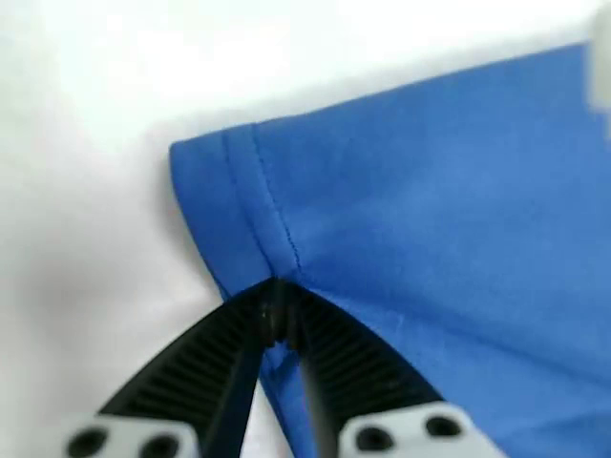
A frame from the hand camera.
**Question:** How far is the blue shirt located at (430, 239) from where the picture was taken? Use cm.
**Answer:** 13.3 centimeters

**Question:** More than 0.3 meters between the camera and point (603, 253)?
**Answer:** Nope

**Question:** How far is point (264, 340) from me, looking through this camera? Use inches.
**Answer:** 4.6 inches

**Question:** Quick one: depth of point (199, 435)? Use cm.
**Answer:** 7.7 centimeters

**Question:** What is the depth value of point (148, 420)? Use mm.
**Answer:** 79 millimeters

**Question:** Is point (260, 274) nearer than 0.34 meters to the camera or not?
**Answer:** Yep

